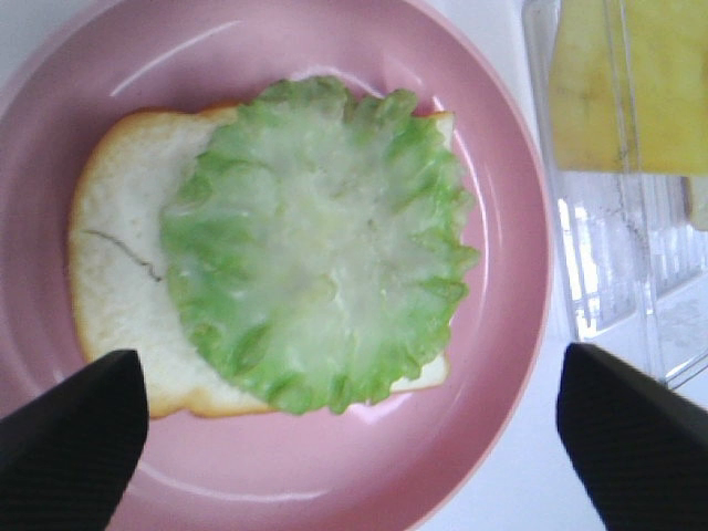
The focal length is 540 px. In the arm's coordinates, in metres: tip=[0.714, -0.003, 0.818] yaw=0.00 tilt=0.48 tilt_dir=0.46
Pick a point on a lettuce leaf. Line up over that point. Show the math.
Lettuce leaf: at (318, 259)
Going straight down, the gripper lands at: (271, 314)
Error right in the picture: about 0.017 m
Error up in the picture: about 0.016 m
Picture right, in the arm's axes = (cos(yaw), sin(yaw)) = (cos(0.00), sin(0.00)) = (1.000, 0.000)
Picture up, in the arm's axes = (-sin(yaw), cos(yaw)) = (0.000, 1.000)
Move = error right * picture right + error up * picture up = 0.017 * (1.000, 0.000) + 0.016 * (0.000, 1.000) = (0.017, 0.016) m
Goal = tip + move = (0.714, -0.003) + (0.017, 0.016) = (0.731, 0.013) m
Distance to move = sqrt(0.017^2 + 0.016^2) = 0.023 m
Already lined up (within 0.02 m)? 0.023 >= 0.02, so no
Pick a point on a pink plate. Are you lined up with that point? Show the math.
Pink plate: at (370, 467)
Going straight down, the gripper lands at: (271, 314)
Error right in the picture: about 0.049 m
Error up in the picture: about -0.077 m
Picture right, in the arm's axes = (cos(yaw), sin(yaw)) = (cos(0.00), sin(0.00)) = (1.000, 0.000)
Picture up, in the arm's axes = (-sin(yaw), cos(yaw)) = (0.000, 1.000)
Move = error right * picture right + error up * picture up = 0.049 * (1.000, 0.000) + (-0.077) * (0.000, 1.000) = (0.049, -0.077) m
Goal = tip + move = (0.714, -0.003) + (0.049, -0.077) = (0.763, -0.080) m
Distance to move = sqrt(0.049^2 + (-0.077)^2) = 0.091 m
Lined up (within 0.02 m)? 0.091 >= 0.02, so no
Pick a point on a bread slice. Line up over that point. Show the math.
Bread slice: at (141, 160)
Going straight down, the gripper lands at: (271, 314)
Error right in the picture: about -0.036 m
Error up in the picture: about 0.047 m
Picture right, in the arm's axes = (cos(yaw), sin(yaw)) = (cos(0.00), sin(0.00)) = (1.000, 0.000)
Picture up, in the arm's axes = (-sin(yaw), cos(yaw)) = (0.000, 1.000)
Move = error right * picture right + error up * picture up = -0.036 * (1.000, 0.000) + 0.047 * (0.000, 1.000) = (-0.036, 0.047) m
Goal = tip + move = (0.714, -0.003) + (-0.036, 0.047) = (0.678, 0.044) m
Distance to move = sqrt((-0.036)^2 + 0.047^2) = 0.059 m
Already lined up (within 0.02 m)? 0.059 >= 0.02, so no
